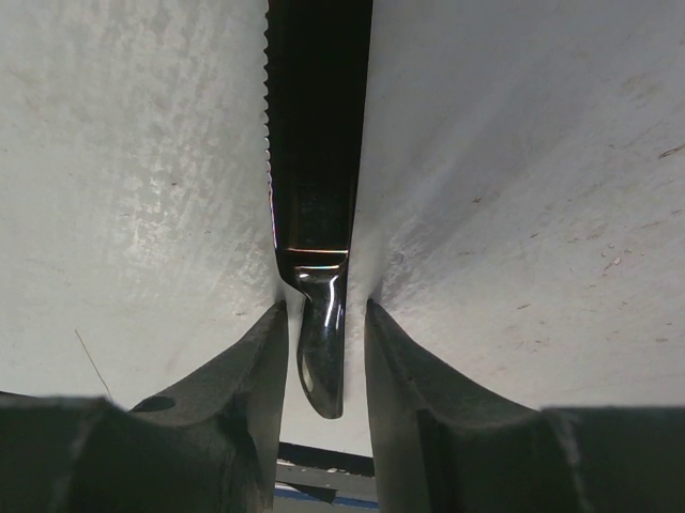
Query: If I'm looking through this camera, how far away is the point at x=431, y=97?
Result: 92 millimeters
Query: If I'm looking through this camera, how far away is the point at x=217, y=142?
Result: 99 millimeters
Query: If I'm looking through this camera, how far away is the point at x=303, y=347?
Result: 161 millimeters
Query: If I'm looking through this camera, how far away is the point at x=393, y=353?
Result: 98 millimeters
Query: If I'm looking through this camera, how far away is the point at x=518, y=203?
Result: 114 millimeters
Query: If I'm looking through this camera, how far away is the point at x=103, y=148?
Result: 99 millimeters
